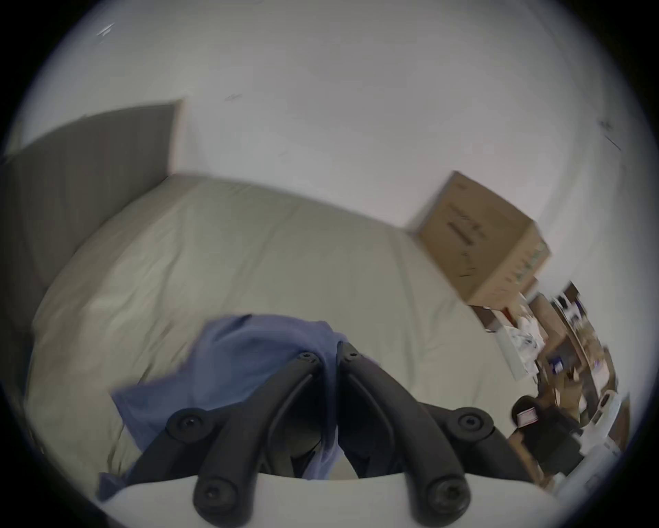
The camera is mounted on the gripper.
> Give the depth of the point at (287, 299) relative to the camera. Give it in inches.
Estimated at 17.5 in.
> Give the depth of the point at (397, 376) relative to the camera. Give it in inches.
Estimated at 15.0 in.
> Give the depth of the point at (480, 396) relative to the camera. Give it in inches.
Estimated at 15.2 in.
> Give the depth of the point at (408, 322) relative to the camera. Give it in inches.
Estimated at 21.2 in.
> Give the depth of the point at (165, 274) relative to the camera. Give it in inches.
Estimated at 13.6 in.
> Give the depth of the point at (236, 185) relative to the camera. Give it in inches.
Estimated at 31.6 in.
